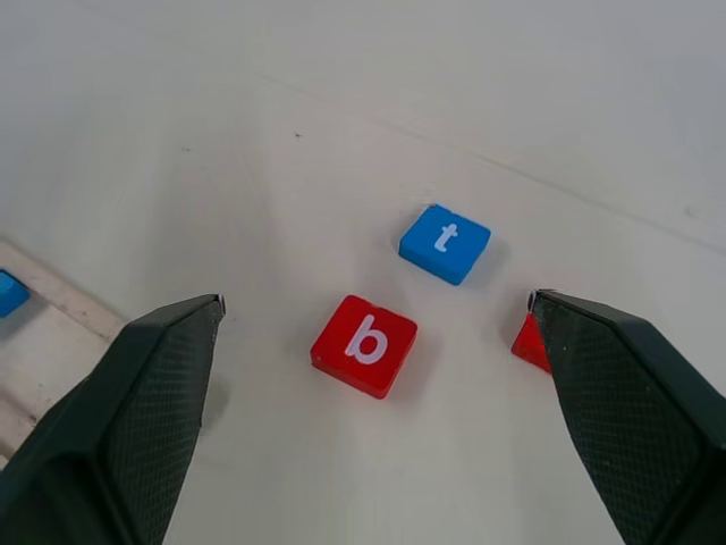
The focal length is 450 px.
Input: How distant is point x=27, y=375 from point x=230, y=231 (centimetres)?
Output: Around 9.9 cm
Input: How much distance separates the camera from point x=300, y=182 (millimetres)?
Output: Around 235 mm
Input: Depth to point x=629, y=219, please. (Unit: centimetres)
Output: Around 21.1 cm
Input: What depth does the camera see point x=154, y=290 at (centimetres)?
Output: Around 18.9 cm
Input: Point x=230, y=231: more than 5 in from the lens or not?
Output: Yes
